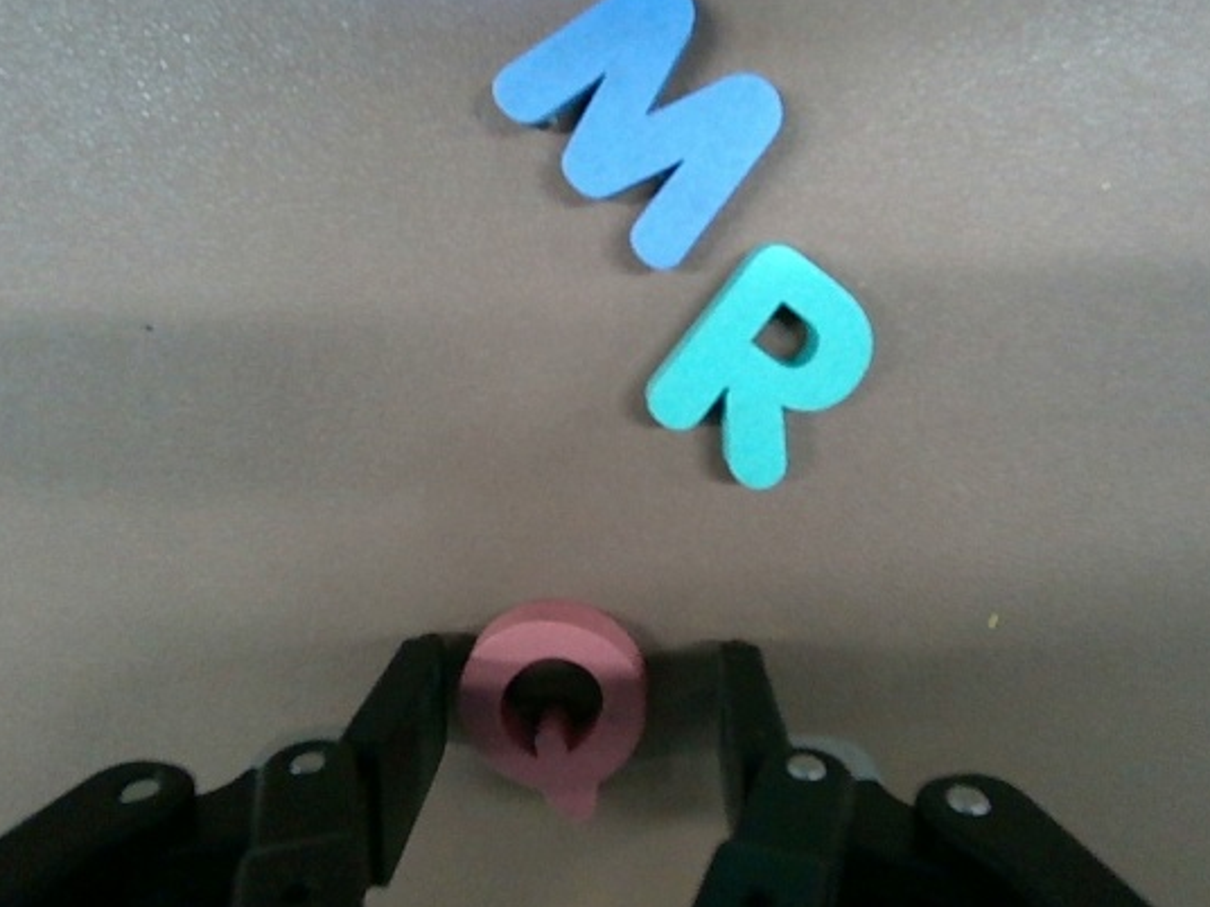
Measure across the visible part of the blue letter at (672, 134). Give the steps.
Real size ≈ 3.4 cm
Endpoints: (570, 23), (729, 195)
Size in pixels = √((729 − 570)² + (195 − 23)²) = 234 px
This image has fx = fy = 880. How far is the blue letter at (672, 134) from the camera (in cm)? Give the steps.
Distance from the camera = focal length × real size ÷ size in pixels = 880 × 3.4 ÷ 234 = 12.8 cm
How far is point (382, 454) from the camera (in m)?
0.146
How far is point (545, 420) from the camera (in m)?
0.145
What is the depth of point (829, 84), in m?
0.134
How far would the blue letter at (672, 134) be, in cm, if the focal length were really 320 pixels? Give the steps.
Distance from the camera = focal length × real size ÷ size in pixels = 320 × 3.4 ÷ 234 = 4.6 cm
